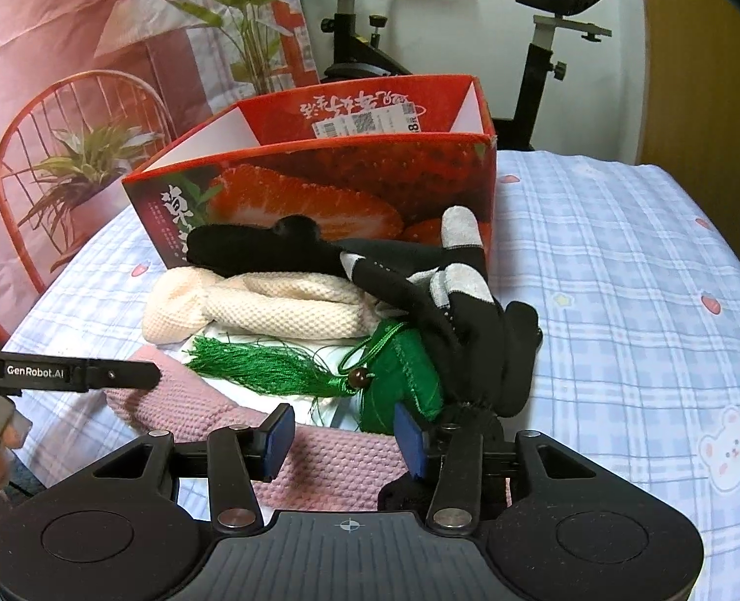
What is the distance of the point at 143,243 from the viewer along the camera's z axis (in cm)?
43.8

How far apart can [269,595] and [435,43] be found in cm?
140.3

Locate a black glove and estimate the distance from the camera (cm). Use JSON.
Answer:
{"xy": [464, 315], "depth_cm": 17.3}

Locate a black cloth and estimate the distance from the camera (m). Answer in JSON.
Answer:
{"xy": [245, 251], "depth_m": 0.264}

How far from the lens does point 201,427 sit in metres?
0.16

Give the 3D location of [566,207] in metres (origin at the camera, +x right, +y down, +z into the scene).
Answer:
(0.214, -0.104, 0.349)

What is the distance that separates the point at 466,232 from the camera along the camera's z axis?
0.20 m

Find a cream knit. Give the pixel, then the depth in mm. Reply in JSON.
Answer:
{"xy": [275, 311], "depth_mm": 240}

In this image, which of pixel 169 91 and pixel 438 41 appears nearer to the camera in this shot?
pixel 169 91

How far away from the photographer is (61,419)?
0.23 meters

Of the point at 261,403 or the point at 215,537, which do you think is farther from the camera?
the point at 261,403

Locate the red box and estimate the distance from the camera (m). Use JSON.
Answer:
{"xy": [323, 198], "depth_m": 0.239}

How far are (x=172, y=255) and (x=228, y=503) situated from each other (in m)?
0.32

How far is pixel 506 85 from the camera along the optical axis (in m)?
1.03

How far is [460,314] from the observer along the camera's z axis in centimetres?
17.4

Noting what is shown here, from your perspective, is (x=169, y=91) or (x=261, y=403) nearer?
(x=261, y=403)

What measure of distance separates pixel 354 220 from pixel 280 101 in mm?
271

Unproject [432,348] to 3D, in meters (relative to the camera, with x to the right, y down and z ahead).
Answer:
(0.030, 0.023, 0.175)

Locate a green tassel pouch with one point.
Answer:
(402, 378)

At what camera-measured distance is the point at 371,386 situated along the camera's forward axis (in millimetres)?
190

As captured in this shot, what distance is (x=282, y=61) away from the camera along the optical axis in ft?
2.72

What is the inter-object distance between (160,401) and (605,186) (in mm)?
513
